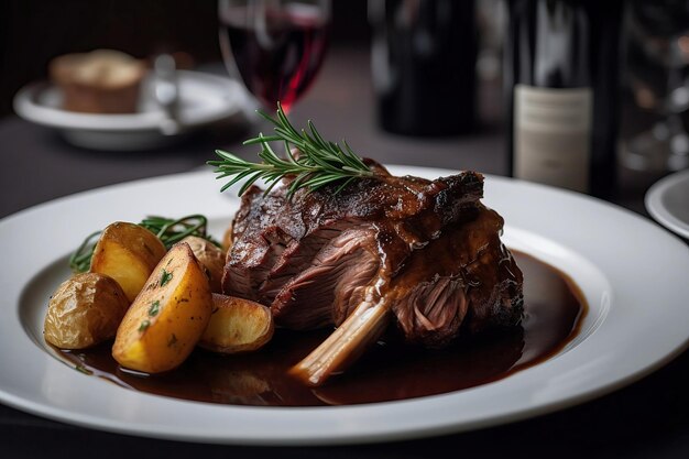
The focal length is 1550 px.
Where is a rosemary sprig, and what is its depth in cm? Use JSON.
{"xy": [299, 166], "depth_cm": 67.8}
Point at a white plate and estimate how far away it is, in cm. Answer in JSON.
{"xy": [140, 123], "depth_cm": 96.7}
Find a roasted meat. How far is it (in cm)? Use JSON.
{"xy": [374, 263], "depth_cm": 64.3}
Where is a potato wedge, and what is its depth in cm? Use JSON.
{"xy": [165, 315], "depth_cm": 61.4}
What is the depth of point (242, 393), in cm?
61.1
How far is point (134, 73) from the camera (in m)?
1.041
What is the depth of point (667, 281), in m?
0.678
